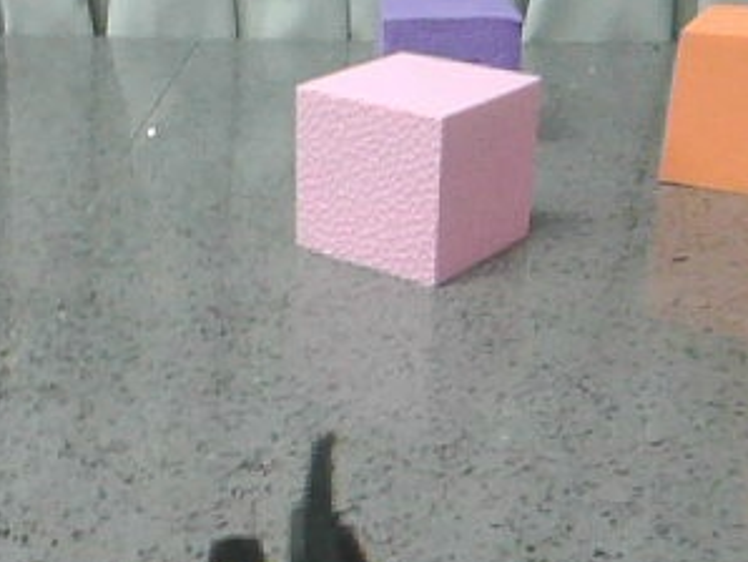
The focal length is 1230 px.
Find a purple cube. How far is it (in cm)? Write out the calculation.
Position in the image: (475, 28)
Edges: (383, 18), (520, 34)
Apparent span = sqrt((520 - 383)**2 + (34 - 18)**2) = 138 px
Physical span ~ 5.9 cm
Distance from the camera = focal length * physical span / apparent span = 1230 * 5.9 / 138 = 52.6 cm
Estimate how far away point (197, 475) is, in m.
0.309
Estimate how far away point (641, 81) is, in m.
0.652
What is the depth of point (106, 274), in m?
0.426
